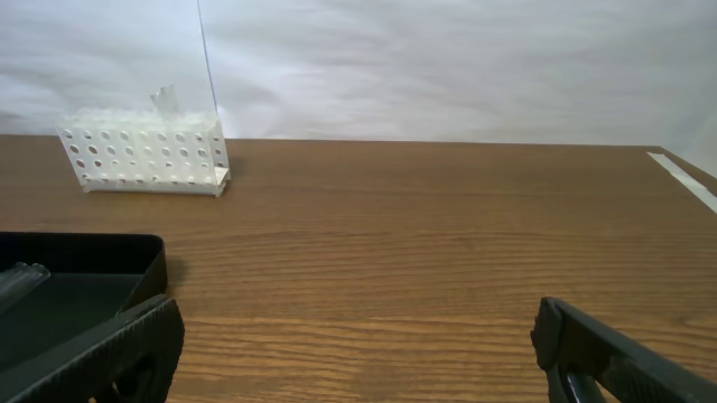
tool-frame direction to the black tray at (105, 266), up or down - Down
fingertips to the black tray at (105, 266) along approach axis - 19.3 centimeters
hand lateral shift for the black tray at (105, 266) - Left: 23.7 centimeters
